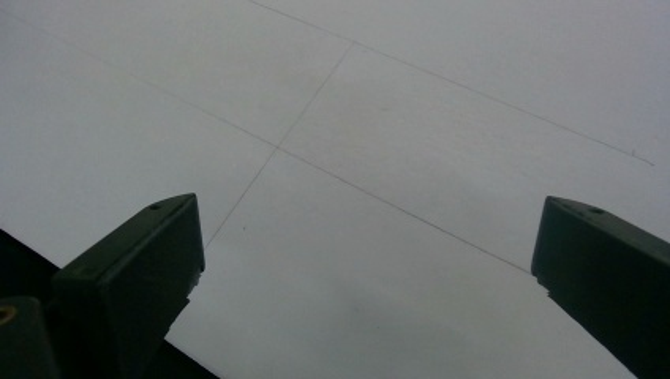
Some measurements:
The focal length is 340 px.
the surface at 52,174 camera depth (cm): 19
the surface at 63,128 distance from viewpoint (cm): 20
the surface at 542,188 depth estimate (cm): 19
sensor-to-surface at 430,138 distance (cm): 20
the surface at 259,60-the surface at 468,283 closer to camera: surface at 468,283
distance from the surface at 542,188 to the surface at 259,60 (cm): 18
the surface at 515,153 distance to camera (cm): 19
the surface at 63,128 → the surface at 468,283 length (cm): 24
